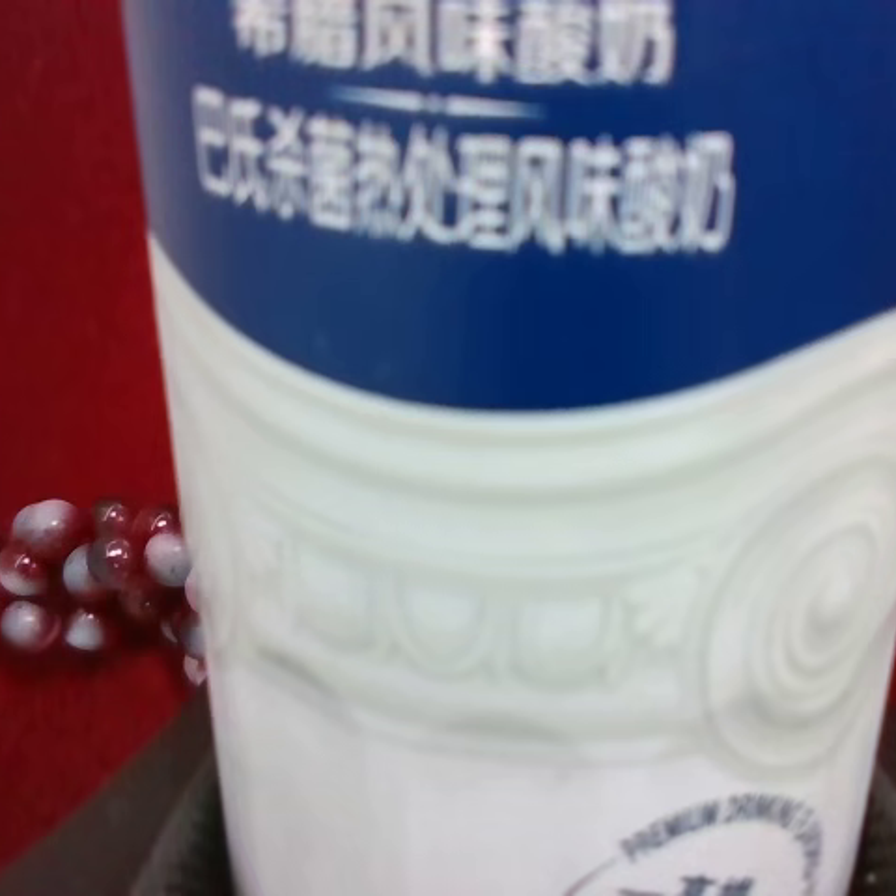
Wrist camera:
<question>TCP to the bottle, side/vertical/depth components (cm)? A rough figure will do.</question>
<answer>The bottle is 1 centimetre to the left, 5 centimetres up and 4 centimetres back.</answer>
